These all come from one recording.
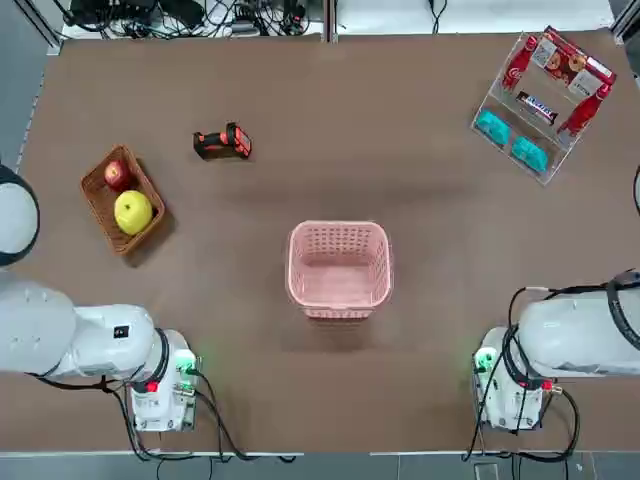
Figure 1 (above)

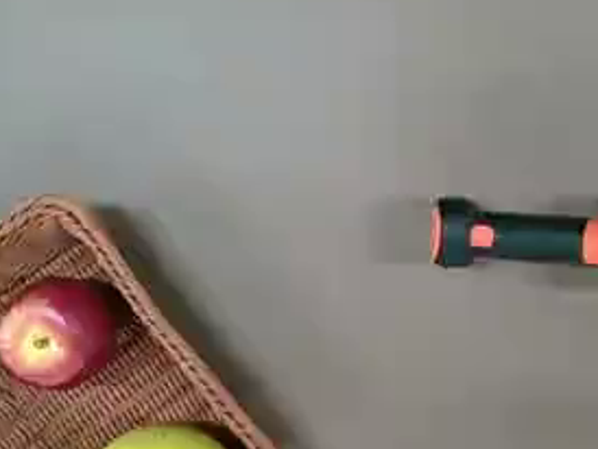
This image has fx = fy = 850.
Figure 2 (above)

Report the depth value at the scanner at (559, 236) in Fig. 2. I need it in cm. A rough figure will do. 56 cm.
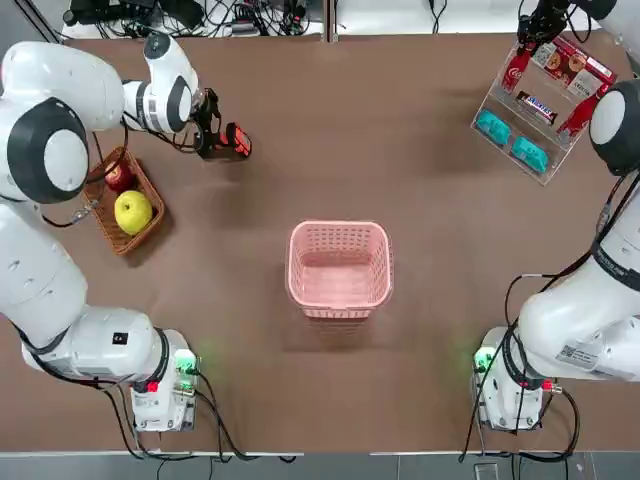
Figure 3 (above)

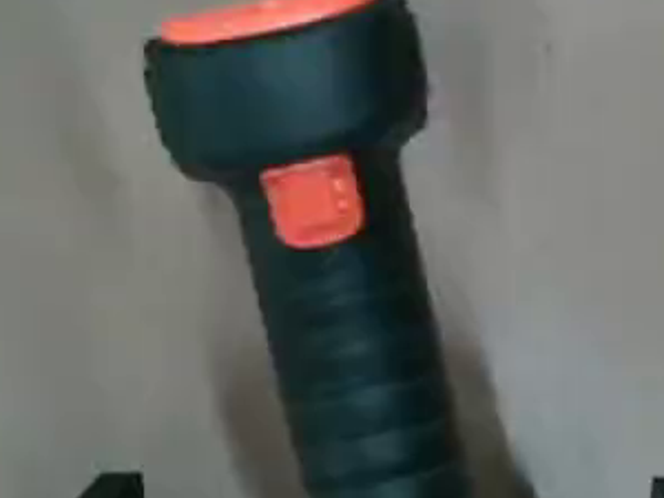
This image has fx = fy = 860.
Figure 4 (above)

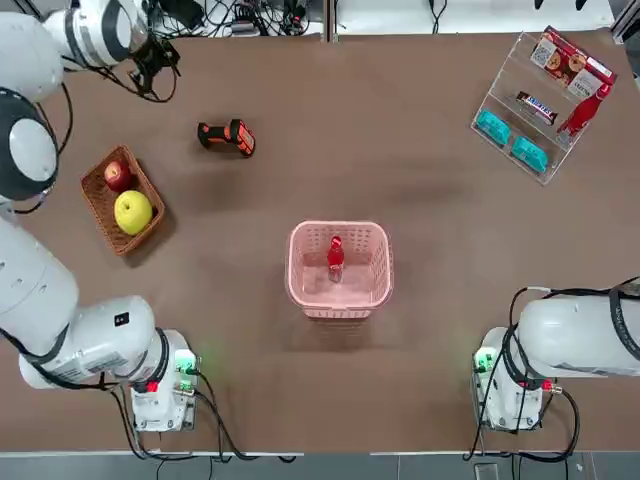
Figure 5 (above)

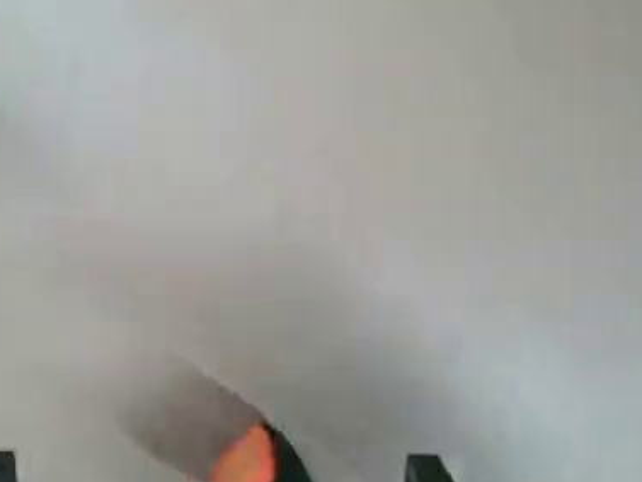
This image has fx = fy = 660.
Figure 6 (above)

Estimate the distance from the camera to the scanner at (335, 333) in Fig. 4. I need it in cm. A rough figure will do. 15 cm.
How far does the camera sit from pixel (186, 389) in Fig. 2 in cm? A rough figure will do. 67 cm.
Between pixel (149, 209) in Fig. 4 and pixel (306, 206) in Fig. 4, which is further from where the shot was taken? Pixel (149, 209) in Fig. 4.
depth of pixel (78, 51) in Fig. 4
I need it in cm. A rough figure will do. 21 cm.
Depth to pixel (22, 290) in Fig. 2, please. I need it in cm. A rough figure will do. 69 cm.
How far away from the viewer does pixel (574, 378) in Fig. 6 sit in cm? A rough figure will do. 39 cm.
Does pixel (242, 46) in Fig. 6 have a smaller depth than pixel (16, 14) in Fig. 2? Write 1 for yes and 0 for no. 1
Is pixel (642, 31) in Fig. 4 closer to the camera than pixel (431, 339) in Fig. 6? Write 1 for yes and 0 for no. 1
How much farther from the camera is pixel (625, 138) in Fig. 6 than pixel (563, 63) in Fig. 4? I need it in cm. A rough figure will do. 17 cm.
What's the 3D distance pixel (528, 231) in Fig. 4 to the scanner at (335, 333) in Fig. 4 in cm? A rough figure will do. 8 cm.
